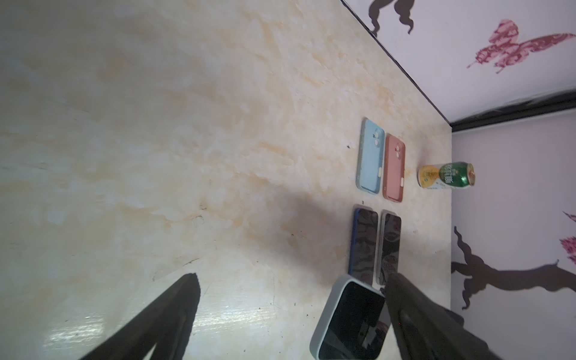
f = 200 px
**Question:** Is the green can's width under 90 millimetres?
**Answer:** Yes

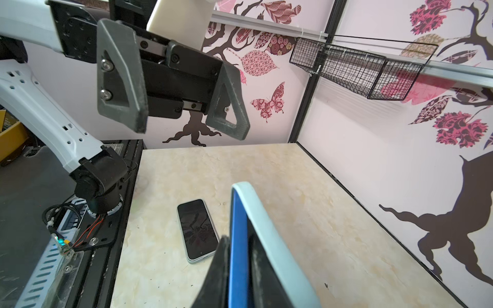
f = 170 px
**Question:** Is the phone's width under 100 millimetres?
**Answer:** Yes

